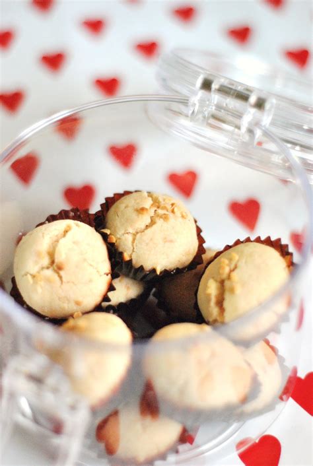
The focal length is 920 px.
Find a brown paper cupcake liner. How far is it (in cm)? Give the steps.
Pixel: (49, 219)
Endpoints: (37, 315), (77, 208)
Size in the image = sqrt((77 - 37)^2 + (315 - 208)^2) = 114 px
Actual size: about 3.8 cm
Depth = focal length * actual size / size in the image = 920 * 3.8 / 114 = 30.7 cm
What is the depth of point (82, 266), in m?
0.273
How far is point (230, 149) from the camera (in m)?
0.326
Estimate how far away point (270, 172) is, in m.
0.316
